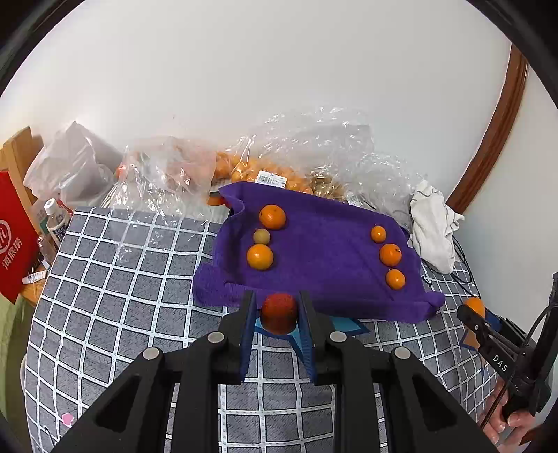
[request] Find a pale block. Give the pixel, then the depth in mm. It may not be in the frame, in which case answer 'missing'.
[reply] missing
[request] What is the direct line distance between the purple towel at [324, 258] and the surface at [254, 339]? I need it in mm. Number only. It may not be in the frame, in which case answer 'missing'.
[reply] 170
